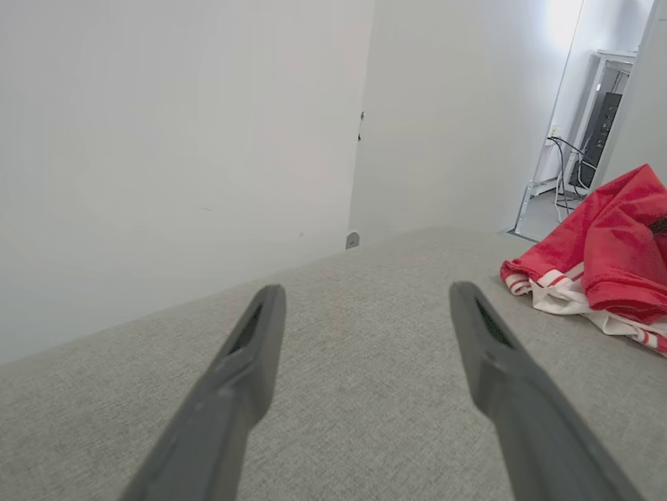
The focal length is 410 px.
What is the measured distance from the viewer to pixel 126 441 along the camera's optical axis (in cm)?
21.8

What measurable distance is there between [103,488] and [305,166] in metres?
0.46

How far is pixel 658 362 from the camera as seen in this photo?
0.993 ft

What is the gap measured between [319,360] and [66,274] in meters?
0.29

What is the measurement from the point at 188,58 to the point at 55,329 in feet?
0.98

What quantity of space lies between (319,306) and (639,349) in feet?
0.87

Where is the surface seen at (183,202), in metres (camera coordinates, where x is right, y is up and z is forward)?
(-0.166, 0.055, 0.475)

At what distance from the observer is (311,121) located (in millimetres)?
564

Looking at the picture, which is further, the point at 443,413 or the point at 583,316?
the point at 583,316

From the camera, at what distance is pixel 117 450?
0.702 feet

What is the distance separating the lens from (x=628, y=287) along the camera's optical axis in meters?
0.32

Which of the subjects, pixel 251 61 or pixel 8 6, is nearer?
pixel 8 6

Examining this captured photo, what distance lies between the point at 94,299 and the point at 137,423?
0.854ft

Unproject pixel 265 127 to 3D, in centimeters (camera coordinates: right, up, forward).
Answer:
(-8.3, 15.3, 51.4)

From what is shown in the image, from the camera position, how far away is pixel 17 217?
371 millimetres

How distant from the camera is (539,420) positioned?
6.3 cm

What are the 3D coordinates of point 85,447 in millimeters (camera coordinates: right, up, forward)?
(-122, -97, 214)

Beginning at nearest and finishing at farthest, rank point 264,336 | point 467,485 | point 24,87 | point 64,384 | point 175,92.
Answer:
point 264,336
point 467,485
point 64,384
point 24,87
point 175,92

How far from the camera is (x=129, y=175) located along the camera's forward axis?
0.42 metres

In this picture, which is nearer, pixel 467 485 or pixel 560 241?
pixel 467 485

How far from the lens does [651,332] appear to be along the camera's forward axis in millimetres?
317

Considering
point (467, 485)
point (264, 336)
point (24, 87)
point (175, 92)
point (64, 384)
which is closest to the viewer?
point (264, 336)

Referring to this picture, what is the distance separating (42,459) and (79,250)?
0.25 m
